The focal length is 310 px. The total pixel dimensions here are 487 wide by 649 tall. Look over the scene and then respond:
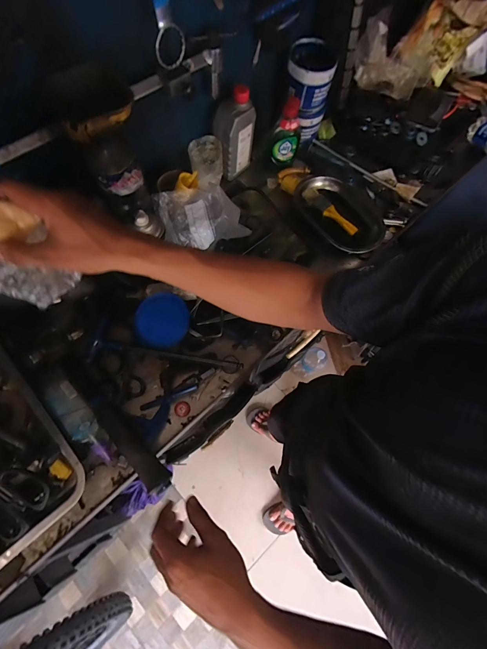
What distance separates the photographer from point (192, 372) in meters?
0.586

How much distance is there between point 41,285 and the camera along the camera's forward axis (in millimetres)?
339

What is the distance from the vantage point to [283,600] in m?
1.130

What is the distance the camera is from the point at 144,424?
0.528m

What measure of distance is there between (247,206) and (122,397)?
48.0cm

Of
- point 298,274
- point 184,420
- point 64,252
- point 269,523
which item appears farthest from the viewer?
point 269,523

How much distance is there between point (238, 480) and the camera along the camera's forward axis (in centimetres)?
131.0

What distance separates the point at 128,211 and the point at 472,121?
2.826ft

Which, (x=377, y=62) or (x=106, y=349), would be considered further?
(x=377, y=62)

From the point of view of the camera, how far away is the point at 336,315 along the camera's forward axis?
34.3cm

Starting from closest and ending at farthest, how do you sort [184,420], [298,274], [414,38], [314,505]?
[298,274]
[314,505]
[184,420]
[414,38]

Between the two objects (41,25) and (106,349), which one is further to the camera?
(106,349)

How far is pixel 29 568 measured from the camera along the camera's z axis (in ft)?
1.548

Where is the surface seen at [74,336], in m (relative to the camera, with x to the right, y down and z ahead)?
(-0.309, 0.023, 0.573)

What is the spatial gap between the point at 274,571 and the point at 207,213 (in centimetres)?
129.8

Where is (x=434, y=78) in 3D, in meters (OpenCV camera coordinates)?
(0.488, -0.628, 0.799)

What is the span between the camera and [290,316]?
0.411m

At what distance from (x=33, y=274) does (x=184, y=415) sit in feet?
1.102

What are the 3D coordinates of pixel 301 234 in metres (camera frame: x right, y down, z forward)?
(0.129, -0.199, 0.696)

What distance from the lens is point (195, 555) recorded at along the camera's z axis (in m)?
0.351

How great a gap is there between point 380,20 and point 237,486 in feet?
5.022

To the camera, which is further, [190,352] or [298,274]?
[190,352]

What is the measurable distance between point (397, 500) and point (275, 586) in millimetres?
1242
